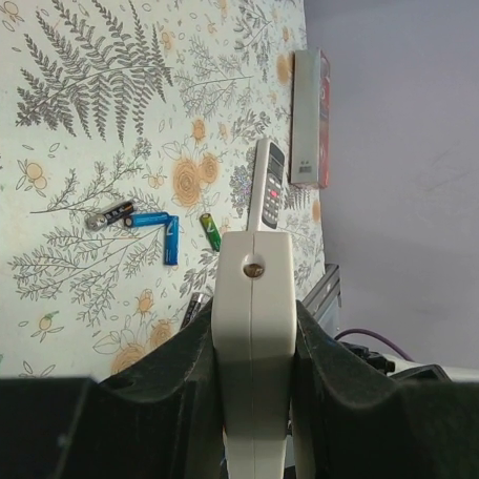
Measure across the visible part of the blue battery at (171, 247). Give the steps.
Physical span ≈ 4.1 cm
Endpoints: (171, 216), (171, 265)
Apparent span = 265 - 216 = 49 px
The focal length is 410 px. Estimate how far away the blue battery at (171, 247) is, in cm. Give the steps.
Depth = focal length × physical span / apparent span = 410 × 4.1 / 49 = 34.3 cm
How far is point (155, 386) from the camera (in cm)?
7.1
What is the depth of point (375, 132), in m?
0.691
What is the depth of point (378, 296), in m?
0.784
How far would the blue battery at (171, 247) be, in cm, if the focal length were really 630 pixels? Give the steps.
Depth = focal length × physical span / apparent span = 630 × 4.1 / 49 = 52.7 cm
